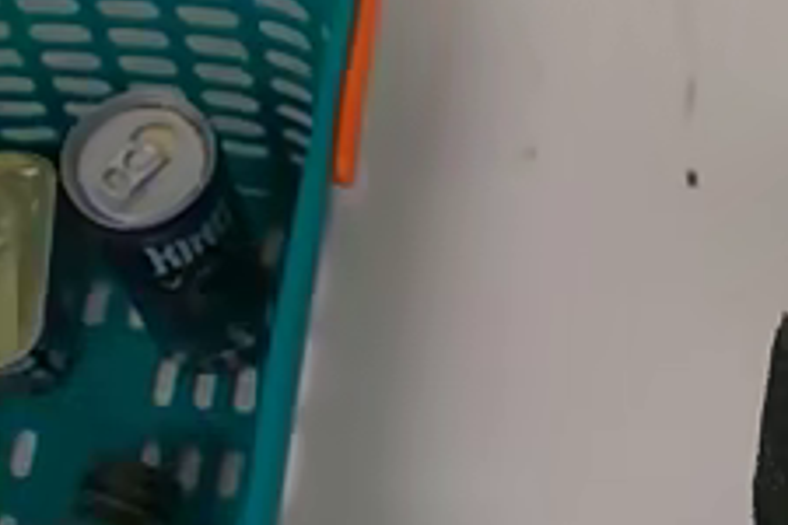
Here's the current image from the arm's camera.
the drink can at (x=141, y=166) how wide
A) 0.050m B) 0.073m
A
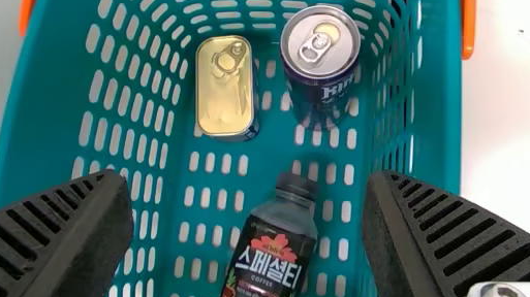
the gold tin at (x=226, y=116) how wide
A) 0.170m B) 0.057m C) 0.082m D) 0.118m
B
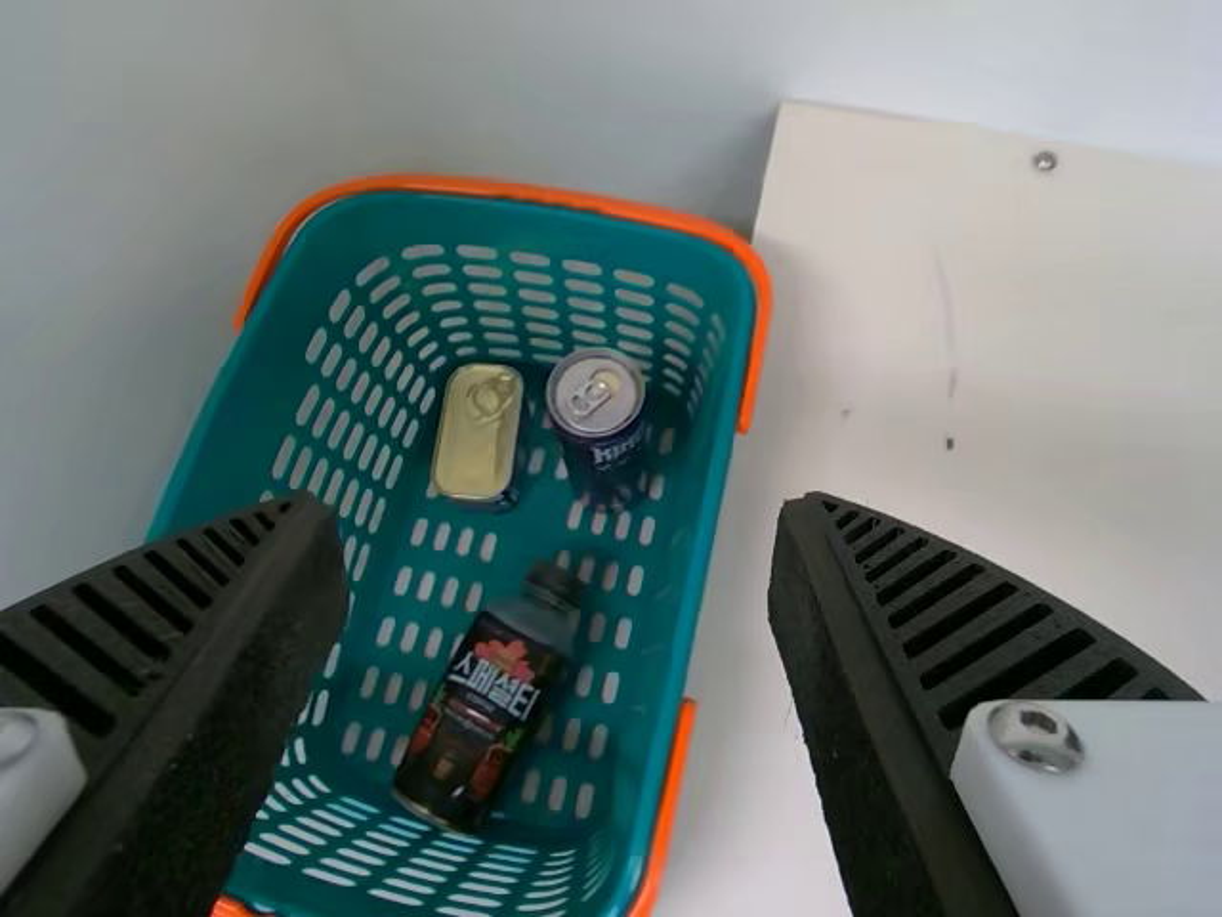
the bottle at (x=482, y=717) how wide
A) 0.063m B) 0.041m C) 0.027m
A
